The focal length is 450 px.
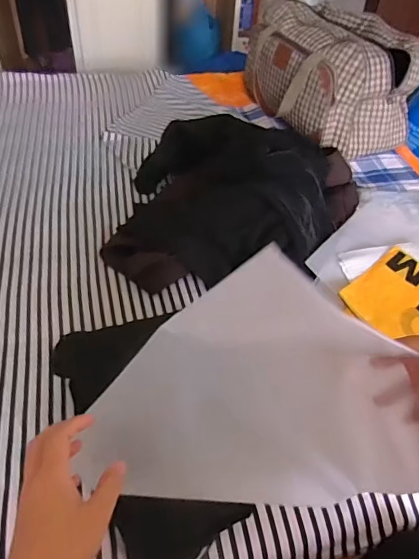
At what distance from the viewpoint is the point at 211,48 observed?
6.851 ft

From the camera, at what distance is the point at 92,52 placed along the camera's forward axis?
197.7cm

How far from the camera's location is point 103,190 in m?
1.135

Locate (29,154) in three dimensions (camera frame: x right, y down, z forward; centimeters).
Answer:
(-48.6, -33.8, 121.8)

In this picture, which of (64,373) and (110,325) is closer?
(64,373)

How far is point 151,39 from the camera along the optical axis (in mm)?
1972

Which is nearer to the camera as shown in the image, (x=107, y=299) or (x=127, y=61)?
(x=107, y=299)

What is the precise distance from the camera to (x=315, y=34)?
1.210 meters

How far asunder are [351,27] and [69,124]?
2.894 feet

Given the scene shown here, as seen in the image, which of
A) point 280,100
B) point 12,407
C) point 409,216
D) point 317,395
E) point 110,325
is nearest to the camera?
point 317,395

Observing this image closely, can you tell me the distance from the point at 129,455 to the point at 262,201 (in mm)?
561

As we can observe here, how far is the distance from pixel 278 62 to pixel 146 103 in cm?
42.5

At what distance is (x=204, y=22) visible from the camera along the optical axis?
6.511ft

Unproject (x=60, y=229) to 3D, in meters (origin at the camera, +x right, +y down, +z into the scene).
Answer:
(-0.344, -0.115, 1.040)

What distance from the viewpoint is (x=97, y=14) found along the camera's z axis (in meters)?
1.869

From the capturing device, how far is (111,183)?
45.24 inches

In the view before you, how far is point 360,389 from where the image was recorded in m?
0.417

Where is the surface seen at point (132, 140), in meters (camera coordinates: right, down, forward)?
(-0.218, -0.393, 1.264)

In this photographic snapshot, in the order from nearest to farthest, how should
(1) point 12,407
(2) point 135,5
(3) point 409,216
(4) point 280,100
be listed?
(1) point 12,407 → (3) point 409,216 → (4) point 280,100 → (2) point 135,5

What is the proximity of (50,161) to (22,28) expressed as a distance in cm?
126.2

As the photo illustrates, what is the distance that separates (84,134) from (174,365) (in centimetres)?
98.1

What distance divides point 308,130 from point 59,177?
2.282ft

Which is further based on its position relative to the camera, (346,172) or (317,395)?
(346,172)
